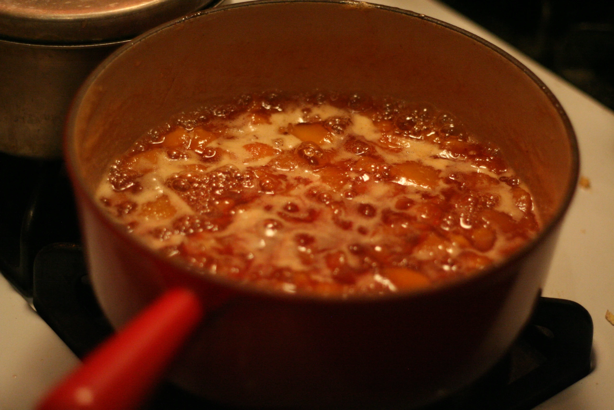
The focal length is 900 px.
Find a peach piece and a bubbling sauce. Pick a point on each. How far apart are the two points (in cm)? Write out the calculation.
Peach piece: at (416, 174), depth ≈ 39.9 cm
Bubbling sauce: at (320, 194), depth ≈ 38.3 cm
Offset across the image ≈ 4.4 cm
Depth offset = 39.9 - 38.3 = 1.6 cm
Distance = √(offset across the image² + depth offset²) = √(4.4² + 1.6²) = 4.7 cm
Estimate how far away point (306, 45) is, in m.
0.423
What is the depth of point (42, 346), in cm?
36.6
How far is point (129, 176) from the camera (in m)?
0.389
